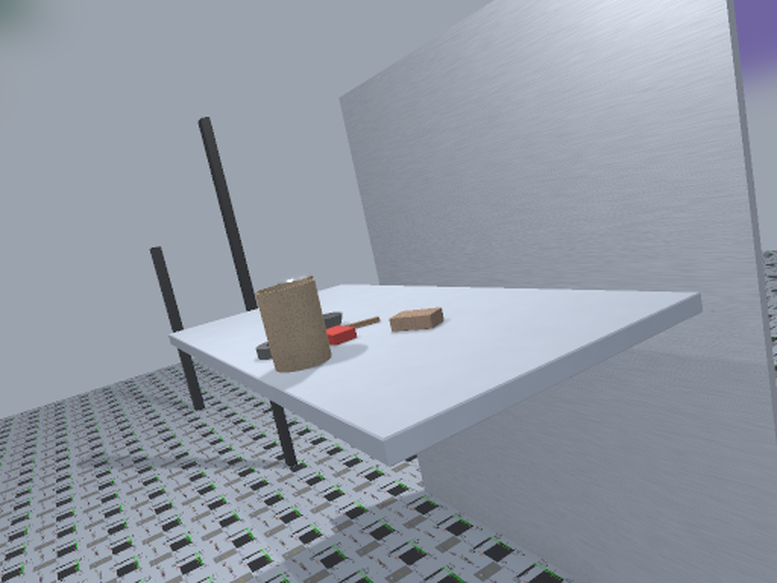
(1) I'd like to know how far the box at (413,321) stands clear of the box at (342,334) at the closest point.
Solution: 6 cm
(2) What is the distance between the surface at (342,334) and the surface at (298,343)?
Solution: 14 cm
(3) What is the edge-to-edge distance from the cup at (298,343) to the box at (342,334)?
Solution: 4 cm
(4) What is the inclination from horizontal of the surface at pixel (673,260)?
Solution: 90°
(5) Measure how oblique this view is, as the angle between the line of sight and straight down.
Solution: 81°
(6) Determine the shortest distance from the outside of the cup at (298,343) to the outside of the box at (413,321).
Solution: 12 cm
